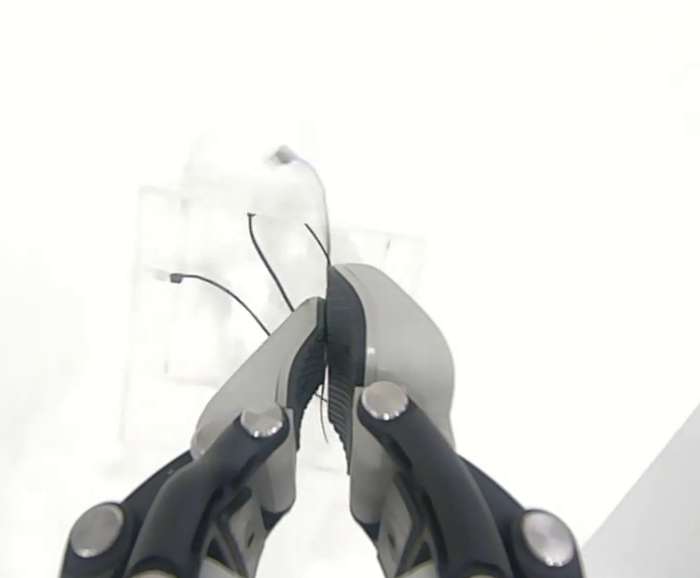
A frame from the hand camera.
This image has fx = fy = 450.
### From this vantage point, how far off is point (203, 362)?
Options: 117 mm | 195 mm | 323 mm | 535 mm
195 mm

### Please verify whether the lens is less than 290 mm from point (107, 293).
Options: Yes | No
Yes

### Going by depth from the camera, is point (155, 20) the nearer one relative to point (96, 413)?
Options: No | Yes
Yes

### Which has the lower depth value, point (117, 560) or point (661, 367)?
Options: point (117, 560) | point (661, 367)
point (117, 560)

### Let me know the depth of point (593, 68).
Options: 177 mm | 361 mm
177 mm

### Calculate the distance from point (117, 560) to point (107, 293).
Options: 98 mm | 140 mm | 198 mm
140 mm

